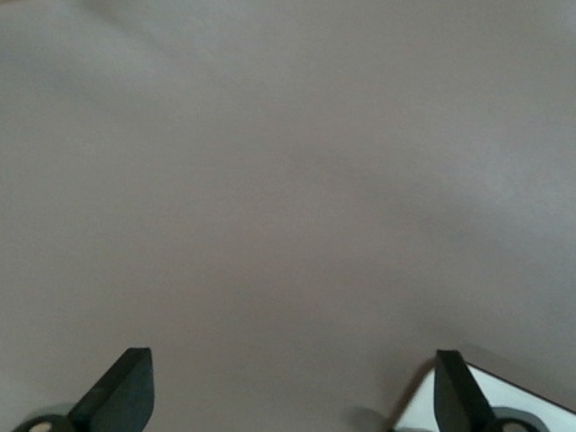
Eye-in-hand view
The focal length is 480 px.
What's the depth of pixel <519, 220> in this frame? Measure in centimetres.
47 cm.
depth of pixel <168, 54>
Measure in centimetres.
44 cm.
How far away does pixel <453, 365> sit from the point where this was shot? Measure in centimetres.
13 cm.
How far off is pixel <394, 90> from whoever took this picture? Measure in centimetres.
45 cm.
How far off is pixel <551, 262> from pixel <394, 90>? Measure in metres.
0.25 m.
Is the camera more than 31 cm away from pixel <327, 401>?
Yes.
